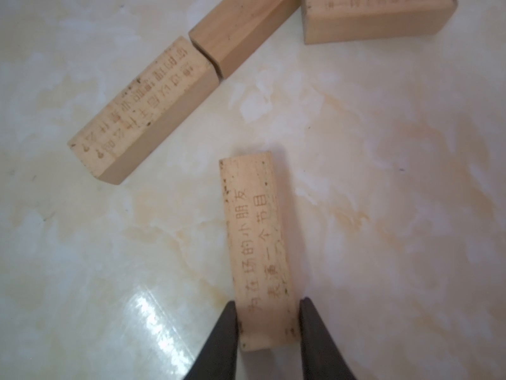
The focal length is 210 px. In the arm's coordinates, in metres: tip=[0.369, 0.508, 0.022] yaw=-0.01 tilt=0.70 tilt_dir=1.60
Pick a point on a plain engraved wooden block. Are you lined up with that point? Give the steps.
Plain engraved wooden block: pixel (151, 107)
Spot straight below the gripper: (266, 312)
Error right in the image ≈ -0.056 m
Error up in the image ≈ 0.087 m
Image right, in the arm's axes = (cos(yaw), sin(yaw)) = (cos(-0.01), sin(-0.01)) = (1.000, -0.010)
Image up, in the arm's axes = (-sin(yaw), cos(yaw)) = (0.010, 1.000)
Move = error right × image right + error up × image up = -0.056 × (1.000, -0.010) + 0.087 × (0.010, 1.000) = (-0.055, 0.088) m
New position = tip + move = (0.369, 0.508) + (-0.055, 0.088) = (0.314, 0.596) m
Length of the move = √((-0.055)² + 0.088²) = 0.104 m
Lined up (within 0.02 m)? 0.104 ≥ 0.02, so no
